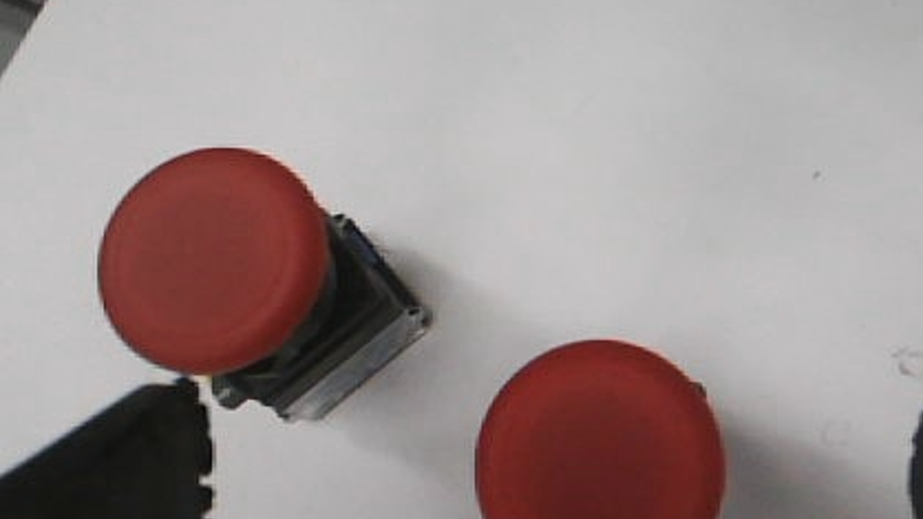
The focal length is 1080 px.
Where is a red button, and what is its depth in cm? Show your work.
Pixel: (601, 442)
Endpoints: (478, 469), (723, 469)
Size in the image = 723 - 478 = 245 px
Real size ≈ 3.8 cm
Distance from the camera = focal length · real size / size in the image = 1080 · 3.8 / 245 = 16.8 cm
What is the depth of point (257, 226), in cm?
18.1
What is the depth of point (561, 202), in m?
0.256
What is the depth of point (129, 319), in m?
0.179
